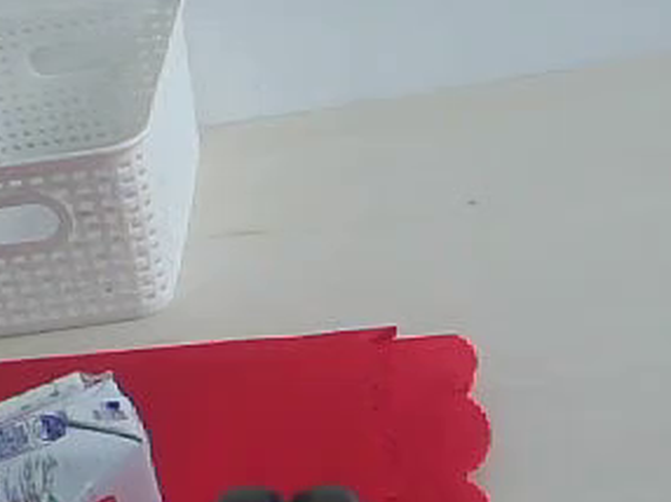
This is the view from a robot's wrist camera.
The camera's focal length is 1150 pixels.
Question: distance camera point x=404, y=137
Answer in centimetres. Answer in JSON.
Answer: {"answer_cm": 64.5}

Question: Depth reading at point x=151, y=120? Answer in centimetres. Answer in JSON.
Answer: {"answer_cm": 50.0}

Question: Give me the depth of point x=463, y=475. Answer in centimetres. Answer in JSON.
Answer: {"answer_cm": 39.9}

